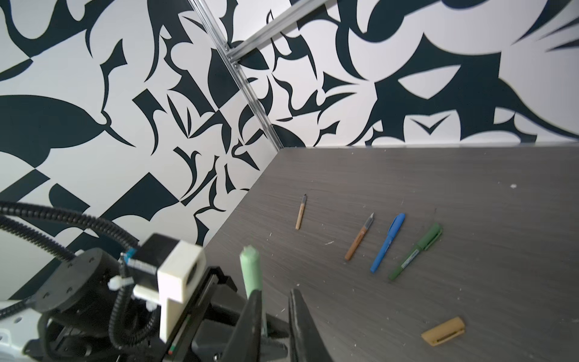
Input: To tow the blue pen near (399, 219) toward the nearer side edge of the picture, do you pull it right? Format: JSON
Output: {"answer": "yes"}
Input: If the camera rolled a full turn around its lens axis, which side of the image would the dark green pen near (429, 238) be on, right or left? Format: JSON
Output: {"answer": "right"}
